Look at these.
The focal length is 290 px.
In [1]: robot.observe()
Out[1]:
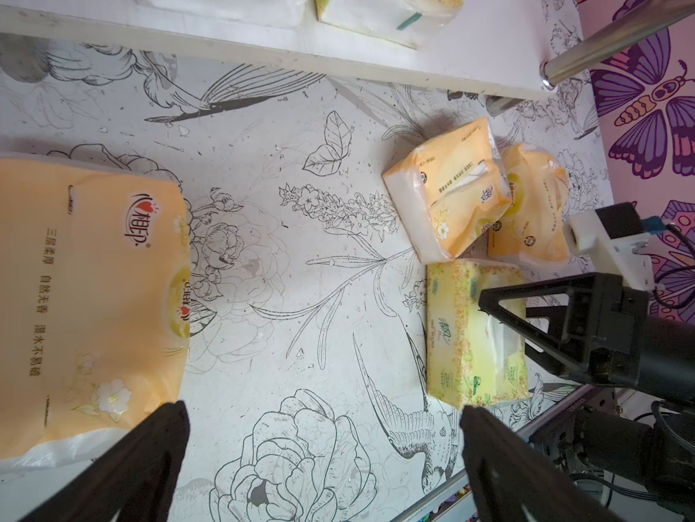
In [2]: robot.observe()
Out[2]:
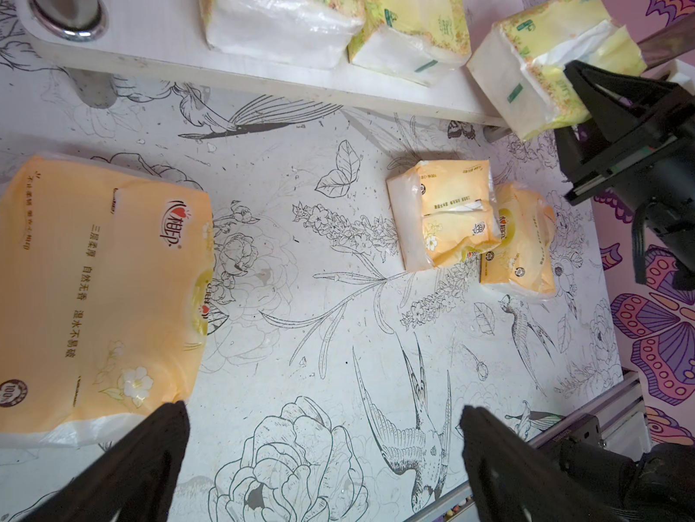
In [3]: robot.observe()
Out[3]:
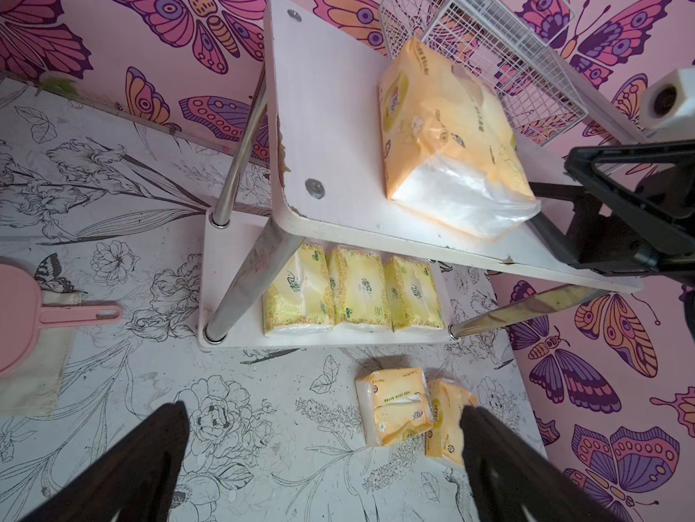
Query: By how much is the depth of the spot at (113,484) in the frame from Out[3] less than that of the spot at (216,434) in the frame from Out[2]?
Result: 0.144 meters.
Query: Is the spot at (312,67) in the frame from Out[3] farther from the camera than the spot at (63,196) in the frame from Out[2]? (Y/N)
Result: Y.
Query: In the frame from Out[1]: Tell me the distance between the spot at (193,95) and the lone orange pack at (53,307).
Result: 0.159 meters.
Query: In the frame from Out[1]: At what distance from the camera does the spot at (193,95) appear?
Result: 0.207 meters.
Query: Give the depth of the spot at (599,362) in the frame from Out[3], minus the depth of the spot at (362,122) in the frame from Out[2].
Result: 0.379 meters.
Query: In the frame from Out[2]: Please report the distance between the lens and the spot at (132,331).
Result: 0.147 meters.
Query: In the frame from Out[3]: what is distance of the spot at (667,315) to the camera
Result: 0.618 meters.
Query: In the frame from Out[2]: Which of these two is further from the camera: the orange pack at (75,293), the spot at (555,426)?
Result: The spot at (555,426).
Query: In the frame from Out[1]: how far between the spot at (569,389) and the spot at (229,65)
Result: 0.538 meters.
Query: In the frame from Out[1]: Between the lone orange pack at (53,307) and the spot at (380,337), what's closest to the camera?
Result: The lone orange pack at (53,307).
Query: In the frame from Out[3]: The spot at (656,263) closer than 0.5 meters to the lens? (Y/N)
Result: Y.
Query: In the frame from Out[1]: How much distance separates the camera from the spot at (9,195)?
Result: 0.124 meters.
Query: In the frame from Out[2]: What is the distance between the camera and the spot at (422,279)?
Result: 0.330 meters.
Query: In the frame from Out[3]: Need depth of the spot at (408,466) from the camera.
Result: 0.503 meters.
